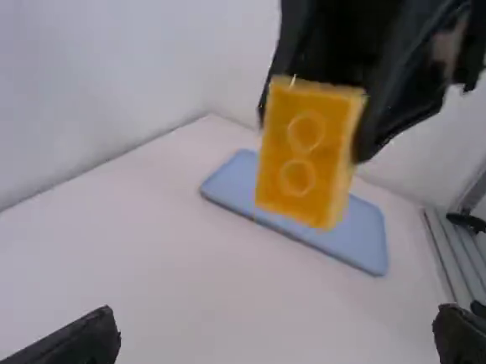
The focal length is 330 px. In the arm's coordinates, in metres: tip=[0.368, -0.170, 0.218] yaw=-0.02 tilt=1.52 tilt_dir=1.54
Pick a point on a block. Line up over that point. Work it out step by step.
Block: at (290, 110)
Spot straight below the gripper: below the picture
Error right in the picture: about -0.010 m
Error up in the picture: about 0.044 m
Picture right, in the arm's axes = (cos(yaw), sin(yaw)) = (cos(-0.02), sin(-0.02)) = (1.000, -0.020)
Picture up, in the arm's axes = (-sin(yaw), cos(yaw)) = (0.020, 1.000)
Move = error right * picture right + error up * picture up = -0.010 * (1.000, -0.020) + 0.044 * (0.020, 1.000) = (-0.009, 0.044) m
New position = tip + move = (0.368, -0.170) + (-0.009, 0.044) = (0.359, -0.126) m
Distance to move = sqrt((-0.009)^2 + 0.044^2) = 0.045 m
Lined up before the move (within 0.02 m)? 0.045 >= 0.02, so no
